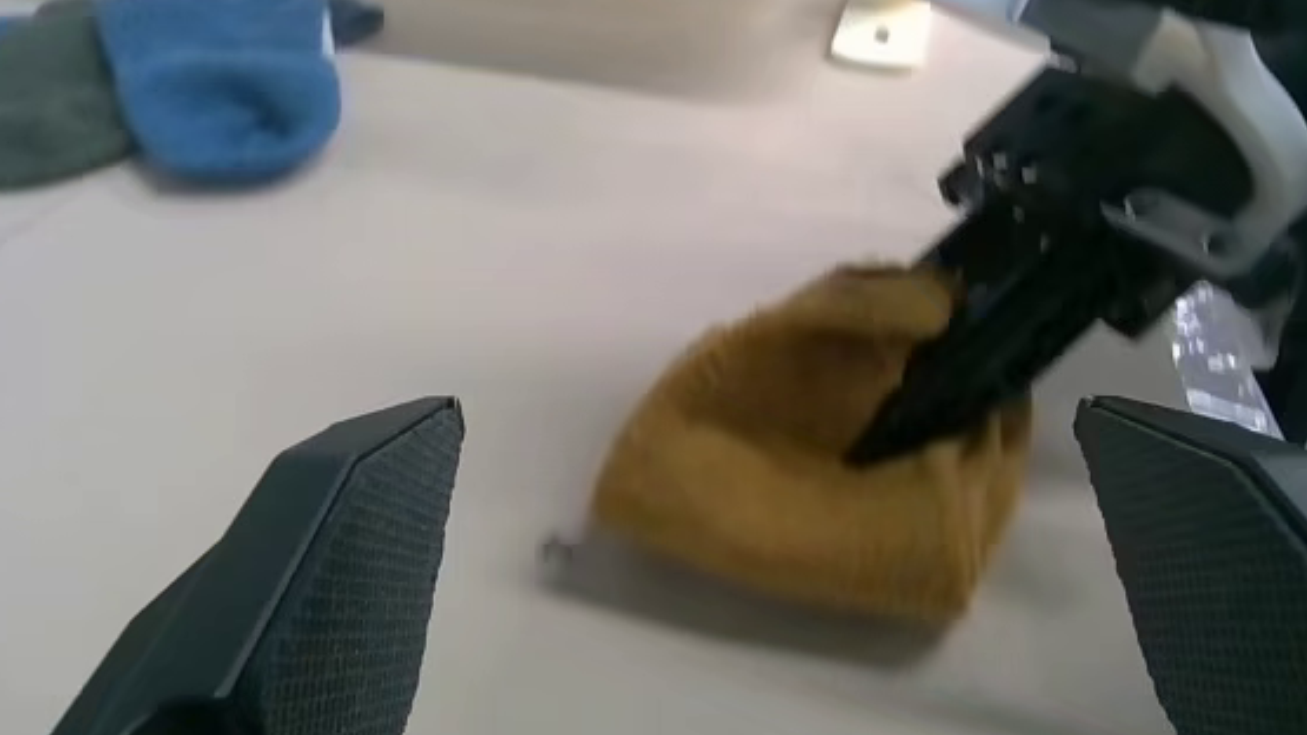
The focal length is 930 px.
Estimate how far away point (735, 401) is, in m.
0.20
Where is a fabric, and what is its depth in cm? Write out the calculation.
Location: (724, 479)
Edge pixels: (769, 593), (891, 266)
Size in pixels = sqrt((891 - 769)^2 + (593 - 266)^2) = 349 px
True size ≈ 7.4 cm
Distance = focal length * true size / size in pixels = 930 * 7.4 / 349 = 19.7 cm
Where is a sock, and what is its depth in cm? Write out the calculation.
Location: (227, 85)
Edge pixels: (120, 98), (331, 63)
Size in pixels = sqrt((331 - 120)^2 + (98 - 63)^2) = 214 px
True size ≈ 7.2 cm
Distance = focal length * true size / size in pixels = 930 * 7.2 / 214 = 31.3 cm
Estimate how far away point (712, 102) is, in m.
0.39
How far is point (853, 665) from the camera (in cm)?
17.9
